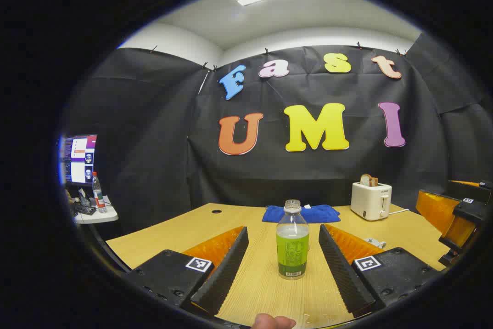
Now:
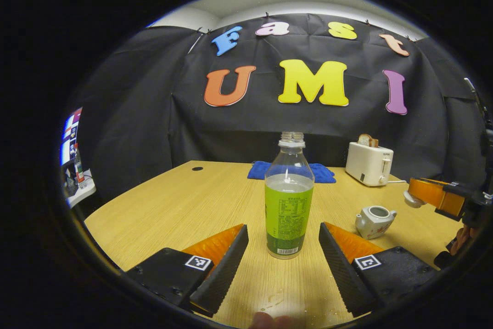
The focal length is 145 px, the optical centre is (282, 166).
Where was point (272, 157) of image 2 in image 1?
[283, 201]
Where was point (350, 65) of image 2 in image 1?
[347, 104]
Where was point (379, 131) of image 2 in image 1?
[380, 165]
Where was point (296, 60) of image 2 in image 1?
[298, 106]
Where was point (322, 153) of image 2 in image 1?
[329, 194]
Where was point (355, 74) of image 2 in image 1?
[353, 113]
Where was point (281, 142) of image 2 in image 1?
[285, 208]
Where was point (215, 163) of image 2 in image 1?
[232, 207]
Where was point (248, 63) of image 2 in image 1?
[255, 109]
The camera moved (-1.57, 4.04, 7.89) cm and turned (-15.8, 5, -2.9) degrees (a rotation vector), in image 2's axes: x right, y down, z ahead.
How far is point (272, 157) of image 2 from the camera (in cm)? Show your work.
In image 1: (283, 201)
Lens distortion: too large to triangulate
Estimated depth ≈ 65.6 cm
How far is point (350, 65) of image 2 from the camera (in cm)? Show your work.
In image 1: (347, 104)
Lens distortion: too large to triangulate
Estimated depth ≈ 48.0 cm
